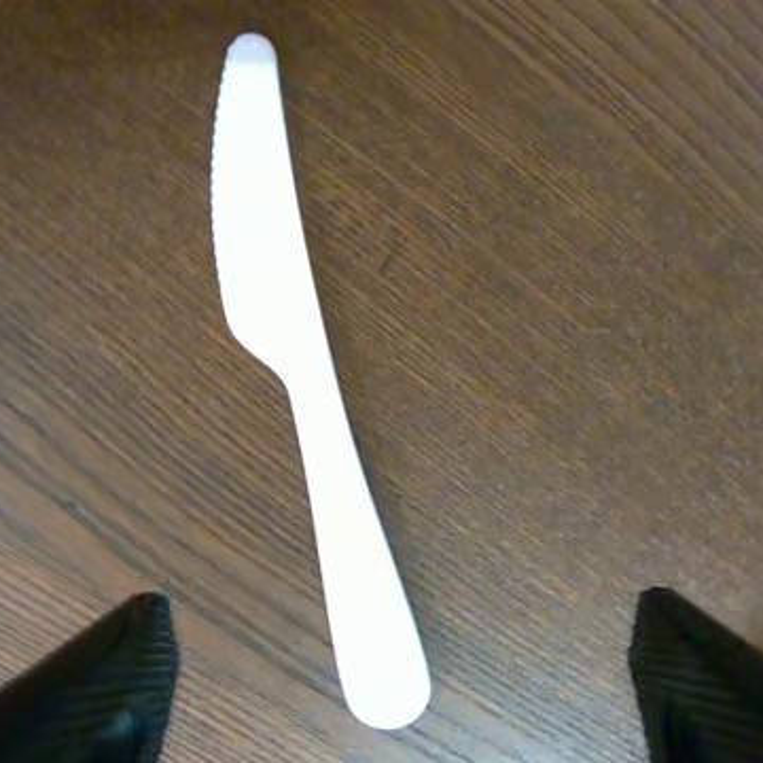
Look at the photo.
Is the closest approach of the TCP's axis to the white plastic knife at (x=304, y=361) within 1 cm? no
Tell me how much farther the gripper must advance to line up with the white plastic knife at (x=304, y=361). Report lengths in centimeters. about 8.5 cm
